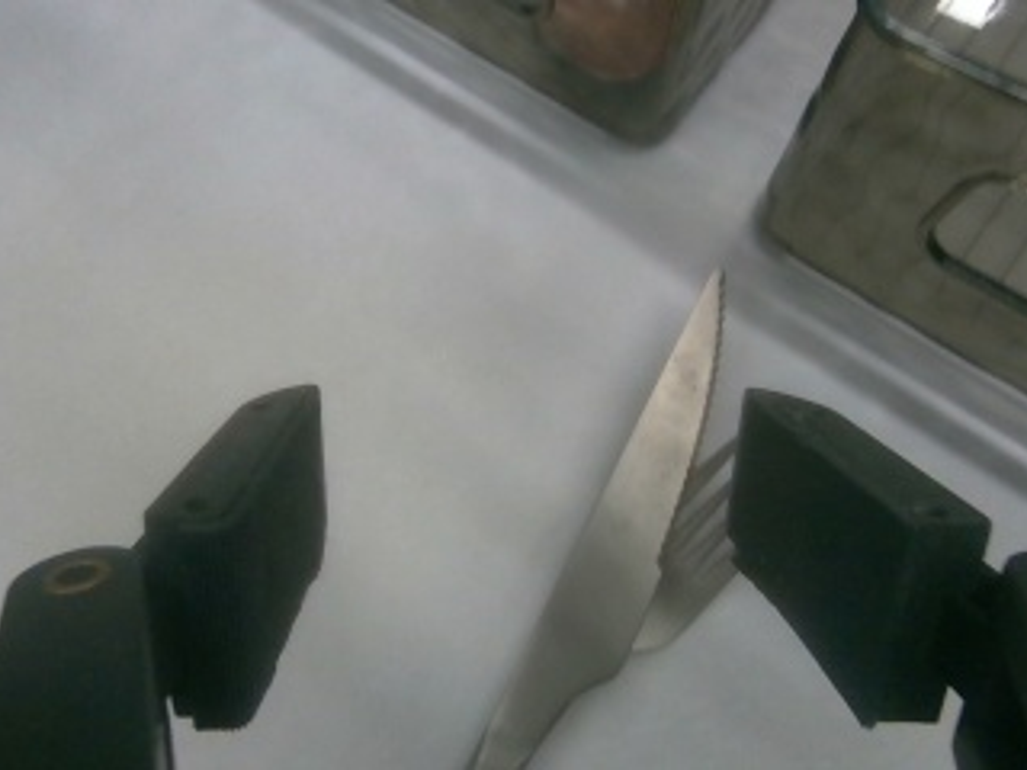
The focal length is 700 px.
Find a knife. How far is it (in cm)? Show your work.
Position in the image: (592, 620)
Endpoints: (590, 516), (660, 549)
Span in pixels = sqrt((660 - 590)**2 + (549 - 516)**2) = 77 px
Actual span ~ 1.8 cm
Depth = focal length * actual span / span in pixels = 700 * 1.8 / 77 = 16.4 cm
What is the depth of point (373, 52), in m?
0.22
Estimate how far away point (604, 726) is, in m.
0.16
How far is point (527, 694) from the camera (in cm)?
16.6
